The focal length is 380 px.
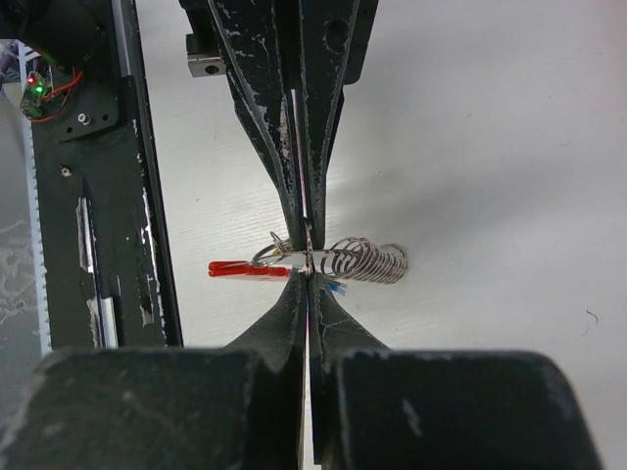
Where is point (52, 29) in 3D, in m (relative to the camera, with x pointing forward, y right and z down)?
(0.326, -0.225, -0.178)

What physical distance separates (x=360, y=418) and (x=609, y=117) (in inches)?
13.08

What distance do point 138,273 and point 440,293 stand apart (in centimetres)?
25.3

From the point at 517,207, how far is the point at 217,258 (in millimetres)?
237

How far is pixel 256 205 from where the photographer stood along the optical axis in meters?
0.320

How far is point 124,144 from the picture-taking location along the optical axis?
0.355m

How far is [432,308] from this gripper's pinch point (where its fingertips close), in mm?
161

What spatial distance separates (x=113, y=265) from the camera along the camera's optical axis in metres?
0.341

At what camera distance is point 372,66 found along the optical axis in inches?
12.34

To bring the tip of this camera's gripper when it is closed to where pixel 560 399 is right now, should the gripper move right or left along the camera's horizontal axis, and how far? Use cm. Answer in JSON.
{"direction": "right", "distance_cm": 2.2}

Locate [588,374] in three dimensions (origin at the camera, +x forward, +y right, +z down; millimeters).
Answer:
(252, 183, 92)

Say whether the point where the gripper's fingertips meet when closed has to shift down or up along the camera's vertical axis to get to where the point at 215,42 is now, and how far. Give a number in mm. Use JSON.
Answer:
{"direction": "up", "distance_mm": 99}

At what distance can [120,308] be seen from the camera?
0.335 metres

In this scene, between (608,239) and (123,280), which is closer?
(608,239)

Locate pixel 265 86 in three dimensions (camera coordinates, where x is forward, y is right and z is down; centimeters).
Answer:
(12.2, -1.5, -4.8)

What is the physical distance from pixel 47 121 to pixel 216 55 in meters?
0.305

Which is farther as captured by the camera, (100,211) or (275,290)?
(100,211)

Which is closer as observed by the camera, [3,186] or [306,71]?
[306,71]

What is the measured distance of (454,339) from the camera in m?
0.273

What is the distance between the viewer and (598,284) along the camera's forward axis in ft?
0.846

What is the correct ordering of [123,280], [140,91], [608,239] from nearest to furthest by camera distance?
[608,239], [123,280], [140,91]

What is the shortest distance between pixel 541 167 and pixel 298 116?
22.5 centimetres

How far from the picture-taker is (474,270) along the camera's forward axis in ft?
0.906

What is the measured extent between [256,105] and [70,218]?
31.3cm

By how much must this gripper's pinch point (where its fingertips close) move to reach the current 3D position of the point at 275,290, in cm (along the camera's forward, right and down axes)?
(15.8, -2.8, 2.6)

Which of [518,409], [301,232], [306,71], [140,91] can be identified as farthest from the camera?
[140,91]

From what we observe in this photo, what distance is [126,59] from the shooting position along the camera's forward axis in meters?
0.370
